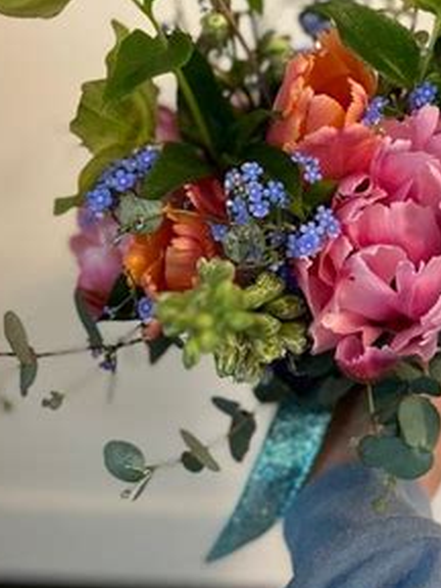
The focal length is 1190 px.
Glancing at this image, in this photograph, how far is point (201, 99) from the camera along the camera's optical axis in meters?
0.59

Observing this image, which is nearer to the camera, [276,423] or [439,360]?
[439,360]

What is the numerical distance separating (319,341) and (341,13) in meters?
0.14

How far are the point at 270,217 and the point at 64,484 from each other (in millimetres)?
657

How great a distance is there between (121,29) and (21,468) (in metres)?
0.65

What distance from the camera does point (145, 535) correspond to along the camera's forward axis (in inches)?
44.2

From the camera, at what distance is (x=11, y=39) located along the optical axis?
37.4 inches

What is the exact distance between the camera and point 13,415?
1.09m

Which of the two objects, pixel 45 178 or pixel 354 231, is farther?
pixel 45 178

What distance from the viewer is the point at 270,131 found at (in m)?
0.55

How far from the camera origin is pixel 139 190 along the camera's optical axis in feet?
1.77

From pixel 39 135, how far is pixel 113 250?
40 cm

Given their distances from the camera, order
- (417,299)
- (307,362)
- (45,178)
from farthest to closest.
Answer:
(45,178) > (307,362) > (417,299)

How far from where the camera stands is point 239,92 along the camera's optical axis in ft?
2.10

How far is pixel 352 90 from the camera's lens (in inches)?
20.6

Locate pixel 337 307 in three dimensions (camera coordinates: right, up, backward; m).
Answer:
(0.05, -0.01, -0.50)

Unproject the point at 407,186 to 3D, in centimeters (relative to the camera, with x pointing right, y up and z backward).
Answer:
(8, 5, -50)

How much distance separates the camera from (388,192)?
1.66 feet

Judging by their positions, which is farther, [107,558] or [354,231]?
[107,558]

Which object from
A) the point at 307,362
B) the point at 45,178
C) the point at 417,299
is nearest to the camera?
the point at 417,299

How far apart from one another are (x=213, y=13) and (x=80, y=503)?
0.63m

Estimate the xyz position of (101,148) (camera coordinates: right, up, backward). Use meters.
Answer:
(-0.06, 0.07, -0.58)

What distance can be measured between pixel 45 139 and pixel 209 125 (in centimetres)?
41
